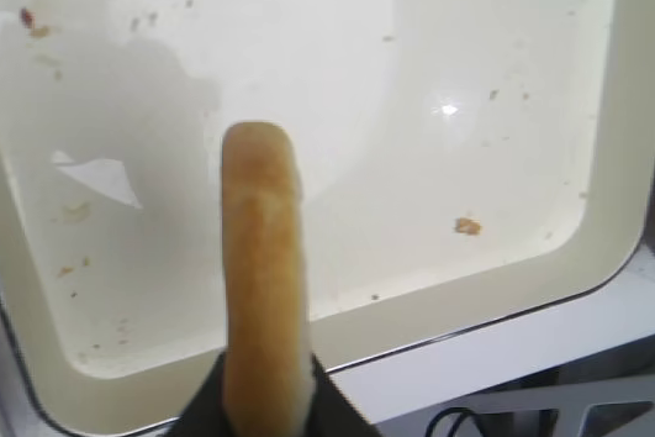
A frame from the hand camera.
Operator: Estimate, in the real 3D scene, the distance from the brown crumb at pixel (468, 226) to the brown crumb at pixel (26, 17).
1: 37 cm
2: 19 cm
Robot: 2
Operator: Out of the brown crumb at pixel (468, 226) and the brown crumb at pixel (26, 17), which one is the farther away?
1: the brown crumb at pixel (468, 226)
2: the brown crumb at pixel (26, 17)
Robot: 1
